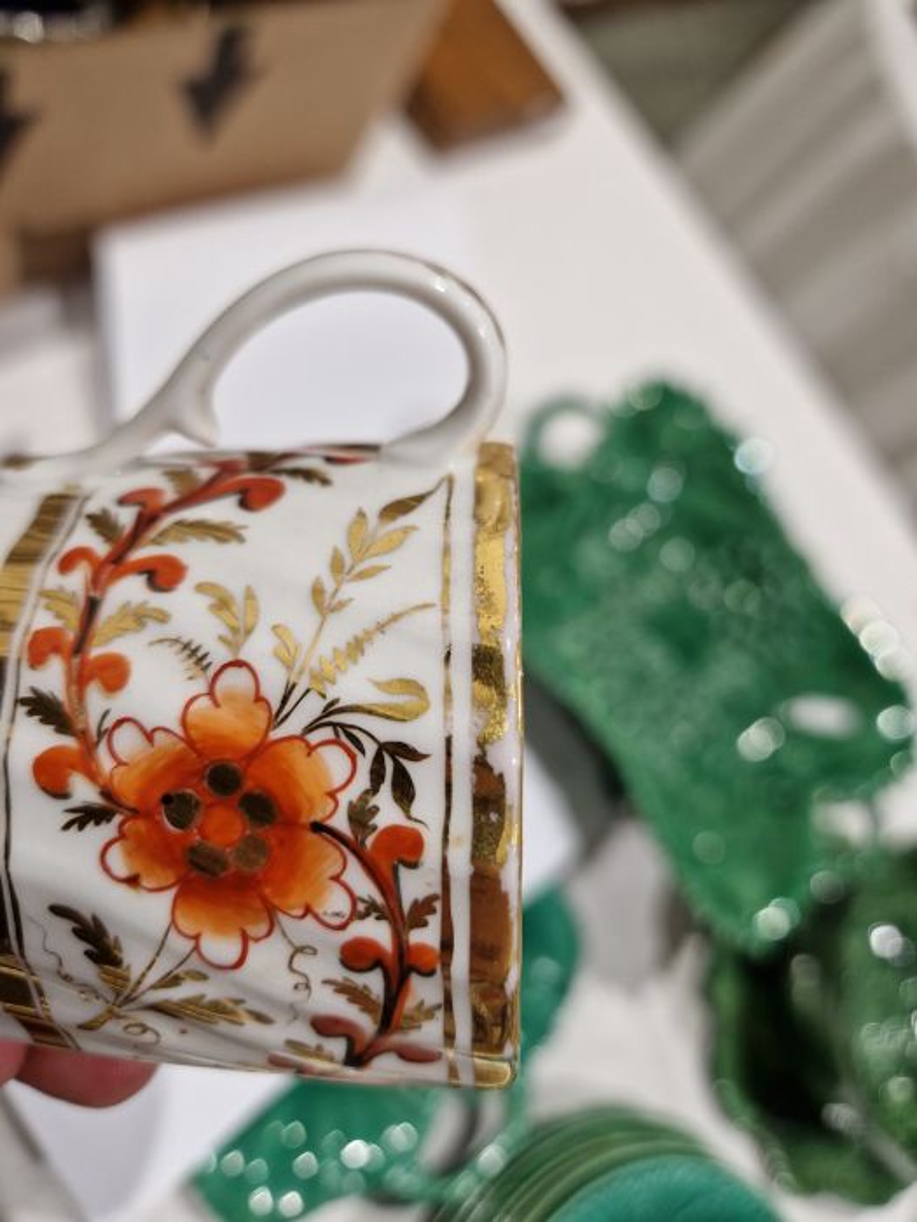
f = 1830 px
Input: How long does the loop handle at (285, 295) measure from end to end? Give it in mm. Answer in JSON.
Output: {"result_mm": 49}
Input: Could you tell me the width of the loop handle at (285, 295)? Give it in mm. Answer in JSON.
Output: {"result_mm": 21}
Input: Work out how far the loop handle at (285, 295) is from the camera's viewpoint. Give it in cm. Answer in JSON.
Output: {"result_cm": 18.0}
